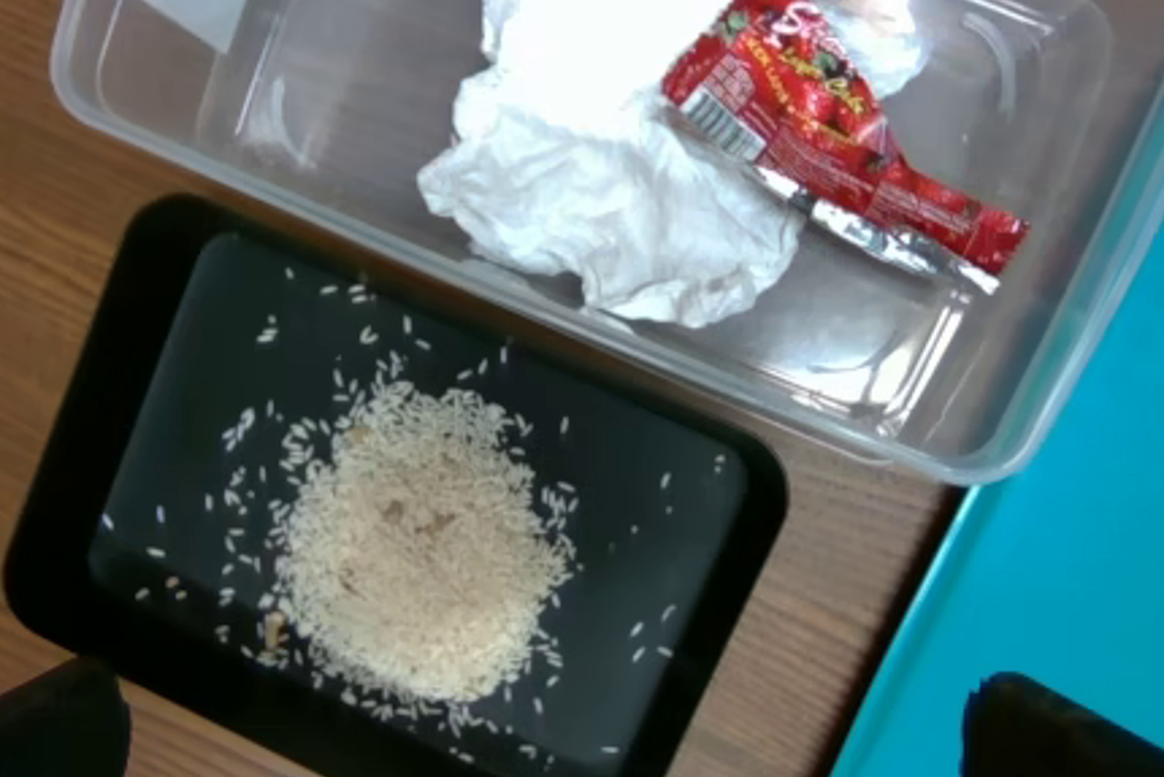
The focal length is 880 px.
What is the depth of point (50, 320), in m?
0.387
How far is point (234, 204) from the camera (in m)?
0.371
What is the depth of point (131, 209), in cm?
37.9
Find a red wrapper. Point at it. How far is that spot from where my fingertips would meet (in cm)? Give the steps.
Where the fingertips would meet: at (541, 710), depth ≈ 9.5 cm
Red wrapper: at (767, 85), depth ≈ 31.2 cm
Forward = object depth − fingertip depth = 31.2 − 9.5 = 21.7 cm
Right of the fingertips ≈ 7.8 cm
Down from the fingertips ≈ -14.6 cm
Distance = √(forward² + right² + down²) = √(21.7² + 7.8² + (-14.6)²) = 27.3 cm
